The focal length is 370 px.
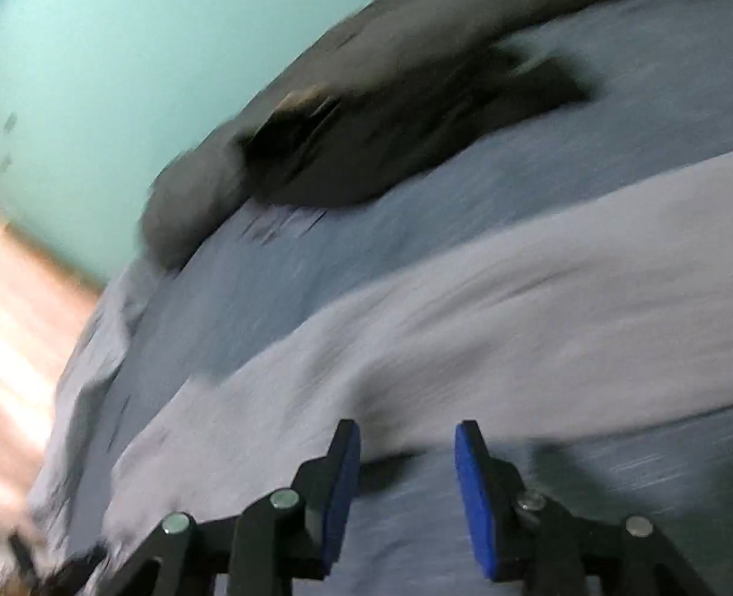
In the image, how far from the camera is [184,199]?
86.8 cm

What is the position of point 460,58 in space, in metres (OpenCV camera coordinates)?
(0.129, -0.372, 0.459)

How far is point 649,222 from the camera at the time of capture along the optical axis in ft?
0.43

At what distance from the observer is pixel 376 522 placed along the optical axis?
17.4 cm

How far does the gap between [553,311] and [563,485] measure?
0.08 m

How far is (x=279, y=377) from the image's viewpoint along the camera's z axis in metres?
0.27

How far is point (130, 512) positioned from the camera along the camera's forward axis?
0.35 metres

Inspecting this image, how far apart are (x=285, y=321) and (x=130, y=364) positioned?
867mm

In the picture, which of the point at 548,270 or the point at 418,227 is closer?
the point at 548,270

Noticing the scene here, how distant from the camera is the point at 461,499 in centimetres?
15.3

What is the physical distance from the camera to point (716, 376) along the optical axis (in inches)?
3.64

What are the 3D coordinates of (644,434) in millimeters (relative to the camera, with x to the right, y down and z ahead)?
(116, 55, 112)

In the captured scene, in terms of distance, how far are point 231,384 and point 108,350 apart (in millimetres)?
1101

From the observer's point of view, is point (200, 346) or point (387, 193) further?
point (200, 346)

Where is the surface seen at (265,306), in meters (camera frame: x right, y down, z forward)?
(-0.124, 0.009, 0.437)

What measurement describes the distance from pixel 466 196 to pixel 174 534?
11.96 inches

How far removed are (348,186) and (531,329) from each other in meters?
0.35

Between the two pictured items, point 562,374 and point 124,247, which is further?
point 124,247

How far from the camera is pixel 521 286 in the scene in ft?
0.55

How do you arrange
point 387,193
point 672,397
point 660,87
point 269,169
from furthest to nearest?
point 269,169 → point 387,193 → point 660,87 → point 672,397

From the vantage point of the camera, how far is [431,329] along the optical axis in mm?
194

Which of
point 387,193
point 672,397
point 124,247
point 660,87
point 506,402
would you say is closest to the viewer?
point 672,397

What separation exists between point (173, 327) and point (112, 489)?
14.98 inches
